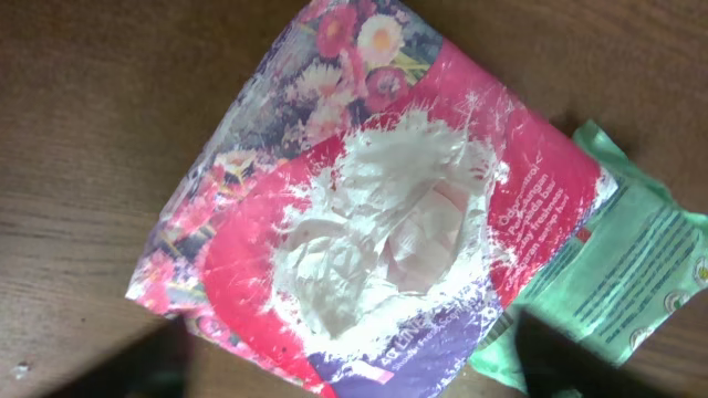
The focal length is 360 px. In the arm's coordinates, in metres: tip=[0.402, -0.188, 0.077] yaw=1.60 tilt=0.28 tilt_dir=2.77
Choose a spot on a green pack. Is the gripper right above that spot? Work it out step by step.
Green pack: at (627, 271)
Going straight down, the gripper lands at: (344, 288)
Error right in the picture ~ 0.127 m
Error up in the picture ~ -0.009 m (measured parallel to the ground, though from here the point appears above the landing spot)
Picture right, in the arm's axes = (cos(yaw), sin(yaw)) = (cos(1.60), sin(1.60)) = (-0.029, 1.000)
Picture up, in the arm's axes = (-sin(yaw), cos(yaw)) = (-1.000, -0.029)
Move = error right * picture right + error up * picture up = 0.127 * (-0.029, 1.000) + (-0.009) * (-1.000, -0.029) = (0.005, 0.127) m
New position = tip + move = (0.402, -0.188) + (0.005, 0.127) = (0.407, -0.061) m
Length of the move = sqrt(0.005**2 + 0.127**2) = 0.127 m
Lined up (within 0.02 m)? 0.127 >= 0.02, so no
